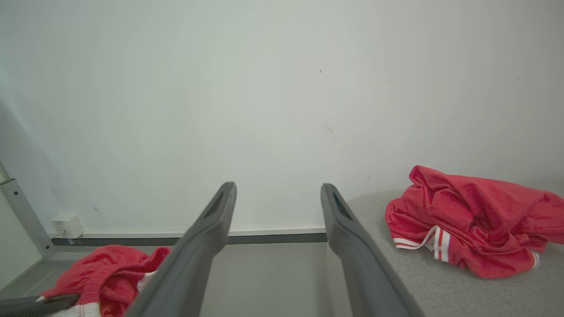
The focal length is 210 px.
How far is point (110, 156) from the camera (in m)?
0.725
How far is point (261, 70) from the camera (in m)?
0.591
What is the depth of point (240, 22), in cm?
54.7
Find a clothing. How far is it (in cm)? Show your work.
Pixel: (486, 221)
Edges: (467, 267), (483, 178)
Size in pixels = √((483 - 467)² + (267 - 178)²) = 90 px
Real size ≈ 10.7 cm
Distance from the camera = focal length × real size / size in pixels = 210 × 10.7 / 90 = 25.0 cm
